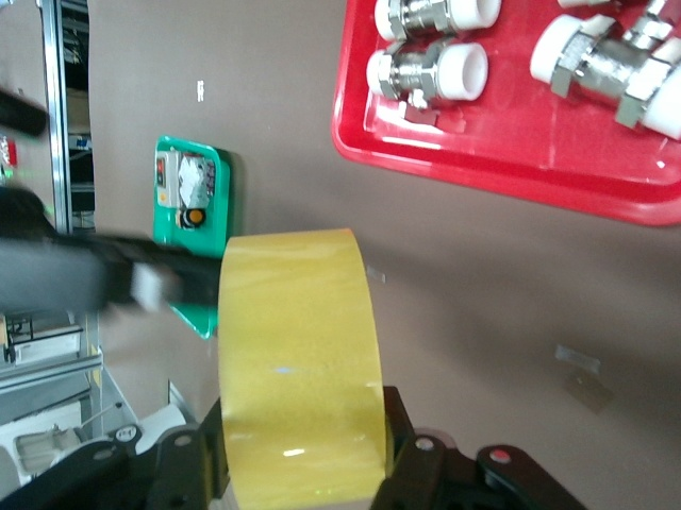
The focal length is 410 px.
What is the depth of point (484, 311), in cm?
36.8
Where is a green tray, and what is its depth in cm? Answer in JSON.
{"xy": [206, 241], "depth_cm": 73.2}
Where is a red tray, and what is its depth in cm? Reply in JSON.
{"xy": [521, 142], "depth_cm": 32.7}
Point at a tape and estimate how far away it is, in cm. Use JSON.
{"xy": [301, 385], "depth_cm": 12.2}
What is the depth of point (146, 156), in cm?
91.4
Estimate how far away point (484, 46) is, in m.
0.341
